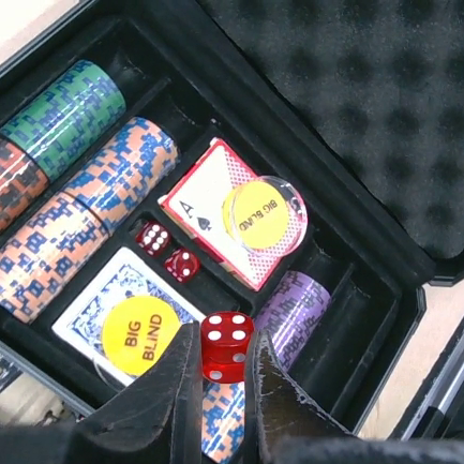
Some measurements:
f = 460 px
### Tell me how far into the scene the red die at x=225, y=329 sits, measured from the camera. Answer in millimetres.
~134 mm

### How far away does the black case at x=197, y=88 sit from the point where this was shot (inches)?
~12.1 in

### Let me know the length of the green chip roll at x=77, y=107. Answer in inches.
~2.6 in

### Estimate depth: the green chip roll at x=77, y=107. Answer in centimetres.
~26.5 cm

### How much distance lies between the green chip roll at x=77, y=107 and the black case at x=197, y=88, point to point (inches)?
~3.2 in

